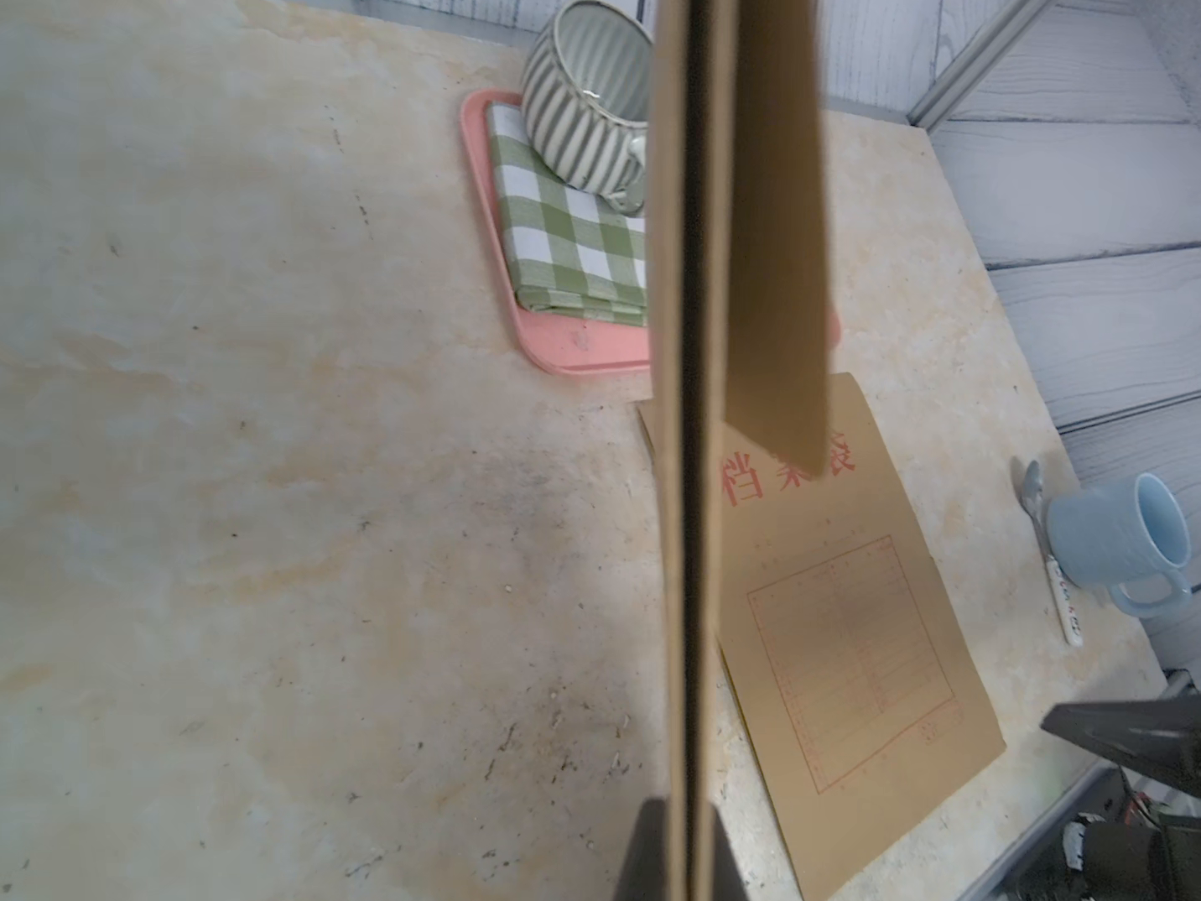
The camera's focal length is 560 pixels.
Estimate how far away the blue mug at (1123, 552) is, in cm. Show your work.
True size ~ 14.5 cm
Endpoints: (1101, 483), (1145, 616)
Size in the image = sqrt((1145 - 1101)**2 + (616 - 483)**2) = 140 px
Depth = focal length * true size / size in the image = 560 * 14.5 / 140 = 58.0 cm
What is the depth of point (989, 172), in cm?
71.5
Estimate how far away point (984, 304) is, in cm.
68.4
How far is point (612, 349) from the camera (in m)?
0.41
